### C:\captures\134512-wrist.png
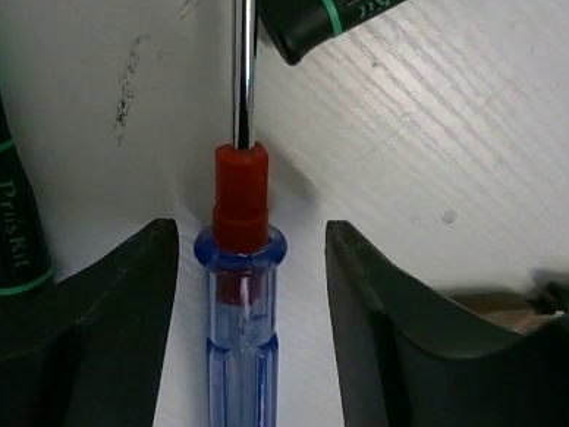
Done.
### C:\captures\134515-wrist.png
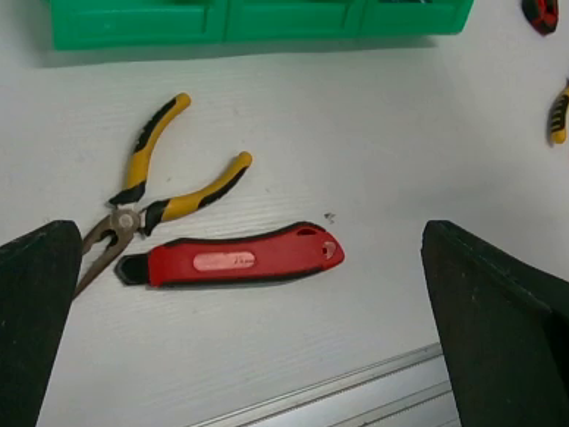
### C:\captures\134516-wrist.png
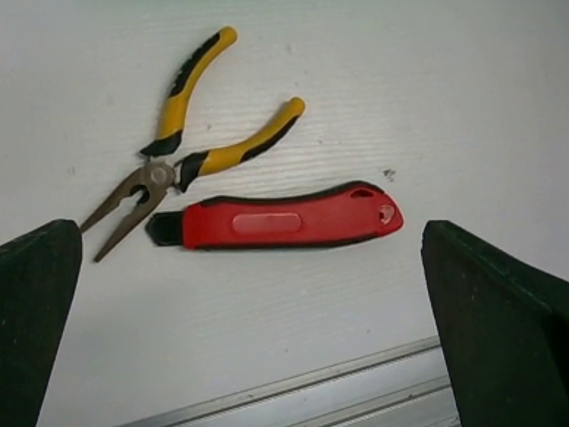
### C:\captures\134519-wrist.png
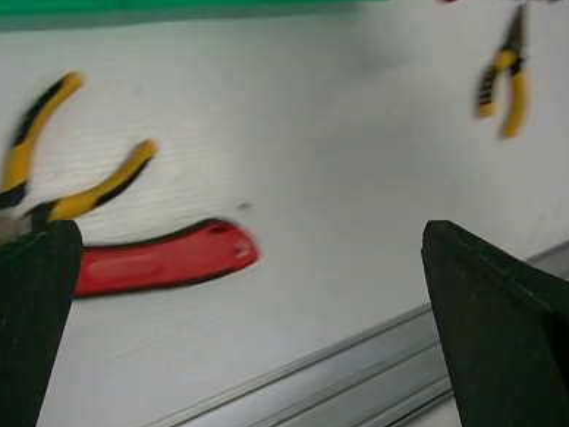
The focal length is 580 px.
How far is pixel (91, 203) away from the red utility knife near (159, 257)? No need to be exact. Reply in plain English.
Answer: About 0.05 metres apart.
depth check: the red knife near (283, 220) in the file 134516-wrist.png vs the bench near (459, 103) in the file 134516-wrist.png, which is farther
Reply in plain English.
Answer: The bench is farther.
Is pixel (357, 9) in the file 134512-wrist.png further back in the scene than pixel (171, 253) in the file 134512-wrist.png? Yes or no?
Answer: no
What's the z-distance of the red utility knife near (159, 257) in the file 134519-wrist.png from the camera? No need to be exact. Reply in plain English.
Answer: I'd say 0.35 metres.
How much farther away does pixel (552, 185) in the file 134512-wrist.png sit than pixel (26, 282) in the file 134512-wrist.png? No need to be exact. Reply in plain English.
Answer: Pixel (552, 185) in the file 134512-wrist.png sits 0.03 metres further back.
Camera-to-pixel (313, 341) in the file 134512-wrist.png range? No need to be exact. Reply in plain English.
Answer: Around 0.18 metres.
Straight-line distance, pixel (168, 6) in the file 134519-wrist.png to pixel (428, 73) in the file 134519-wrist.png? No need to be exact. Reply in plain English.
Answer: About 0.26 metres apart.
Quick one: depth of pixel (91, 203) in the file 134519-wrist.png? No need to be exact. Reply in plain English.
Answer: 0.34 metres, roughly.
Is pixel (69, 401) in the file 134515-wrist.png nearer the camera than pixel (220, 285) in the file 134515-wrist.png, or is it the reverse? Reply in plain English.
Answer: pixel (69, 401) in the file 134515-wrist.png
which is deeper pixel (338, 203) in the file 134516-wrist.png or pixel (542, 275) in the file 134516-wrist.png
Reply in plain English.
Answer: Pixel (338, 203) in the file 134516-wrist.png, I'd say.
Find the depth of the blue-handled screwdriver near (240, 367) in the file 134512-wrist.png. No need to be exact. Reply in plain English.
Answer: The depth is 0.16 metres.
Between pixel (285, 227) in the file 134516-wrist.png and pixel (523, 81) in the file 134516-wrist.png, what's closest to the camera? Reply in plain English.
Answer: That's pixel (285, 227) in the file 134516-wrist.png.
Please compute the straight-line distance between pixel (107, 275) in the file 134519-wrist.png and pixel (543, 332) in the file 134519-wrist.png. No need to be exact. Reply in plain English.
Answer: Straight line: 0.28 metres.
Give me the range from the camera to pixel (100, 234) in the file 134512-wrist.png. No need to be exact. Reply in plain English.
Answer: Approximately 0.15 metres.
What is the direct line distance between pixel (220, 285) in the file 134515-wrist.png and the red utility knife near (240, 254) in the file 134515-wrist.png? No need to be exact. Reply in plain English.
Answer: Around 0.03 metres.
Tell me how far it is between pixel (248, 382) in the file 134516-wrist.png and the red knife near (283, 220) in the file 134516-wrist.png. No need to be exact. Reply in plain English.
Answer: I get 0.10 metres.
